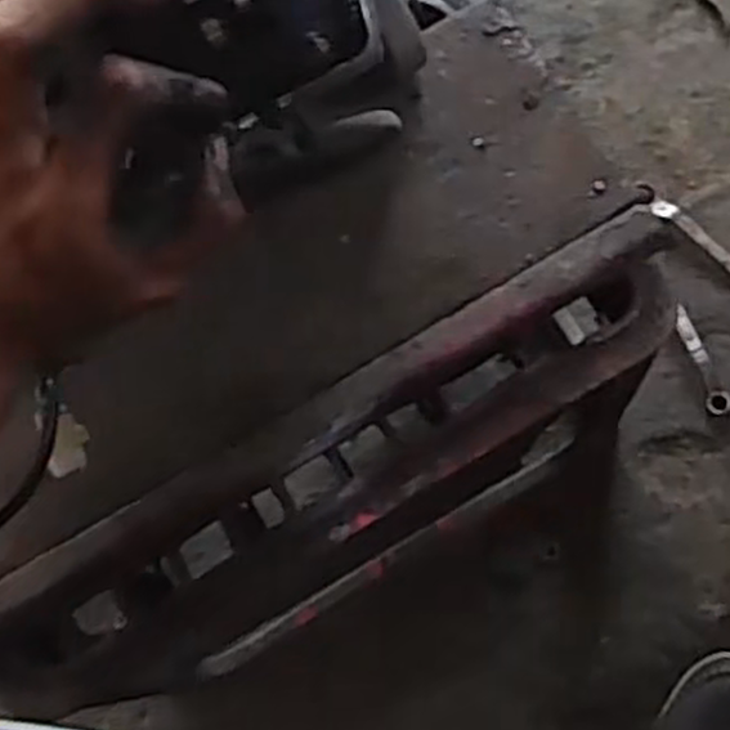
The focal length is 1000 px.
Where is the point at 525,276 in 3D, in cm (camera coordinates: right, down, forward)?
(8.3, -4.6, 50.9)

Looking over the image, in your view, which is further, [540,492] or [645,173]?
[645,173]

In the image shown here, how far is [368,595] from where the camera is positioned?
768 millimetres

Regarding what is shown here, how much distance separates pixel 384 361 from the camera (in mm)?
509

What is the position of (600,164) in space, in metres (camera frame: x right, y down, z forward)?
(0.126, -0.107, 0.525)

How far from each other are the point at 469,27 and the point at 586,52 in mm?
354

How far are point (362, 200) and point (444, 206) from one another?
0.144 feet

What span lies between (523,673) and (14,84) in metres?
0.58

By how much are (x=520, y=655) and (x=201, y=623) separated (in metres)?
0.29

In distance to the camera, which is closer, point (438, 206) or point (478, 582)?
point (438, 206)

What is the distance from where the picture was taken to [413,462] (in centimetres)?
53.0

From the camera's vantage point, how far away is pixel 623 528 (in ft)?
2.42

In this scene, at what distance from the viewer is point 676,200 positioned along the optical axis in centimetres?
83.5

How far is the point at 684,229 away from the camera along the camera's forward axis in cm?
80.1

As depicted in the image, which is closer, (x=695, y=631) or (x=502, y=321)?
(x=502, y=321)

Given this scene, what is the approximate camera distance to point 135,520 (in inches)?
20.08

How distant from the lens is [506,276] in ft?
1.68

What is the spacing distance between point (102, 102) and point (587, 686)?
57.5cm

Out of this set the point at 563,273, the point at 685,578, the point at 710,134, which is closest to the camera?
the point at 563,273

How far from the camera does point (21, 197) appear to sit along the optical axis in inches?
13.03

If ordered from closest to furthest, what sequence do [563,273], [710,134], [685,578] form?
[563,273] < [685,578] < [710,134]

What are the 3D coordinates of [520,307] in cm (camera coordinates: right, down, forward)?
(8.0, -3.0, 50.6)

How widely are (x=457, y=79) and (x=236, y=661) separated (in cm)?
42.2
